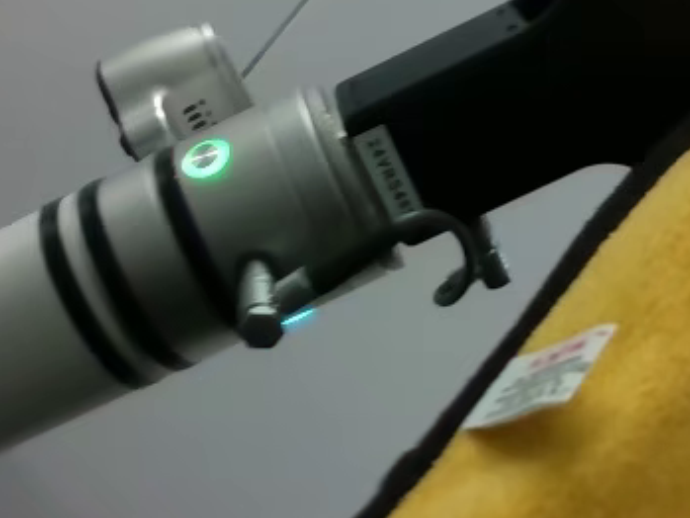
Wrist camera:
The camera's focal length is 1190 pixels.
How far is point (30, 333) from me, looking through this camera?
Roughly 34 centimeters.
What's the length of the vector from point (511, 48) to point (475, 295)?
Roughly 42 centimeters.
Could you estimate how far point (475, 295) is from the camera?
Roughly 73 centimeters.
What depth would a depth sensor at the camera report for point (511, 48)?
Roughly 32 centimeters.
